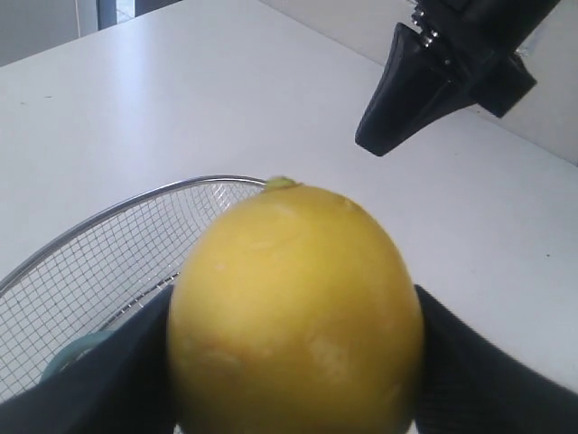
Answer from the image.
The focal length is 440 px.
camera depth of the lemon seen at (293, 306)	3.2 in.
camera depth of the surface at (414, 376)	3.5 in.
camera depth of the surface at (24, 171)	16.9 in.
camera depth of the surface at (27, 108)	19.5 in.
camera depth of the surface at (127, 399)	2.9 in.
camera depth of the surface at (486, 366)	3.1 in.
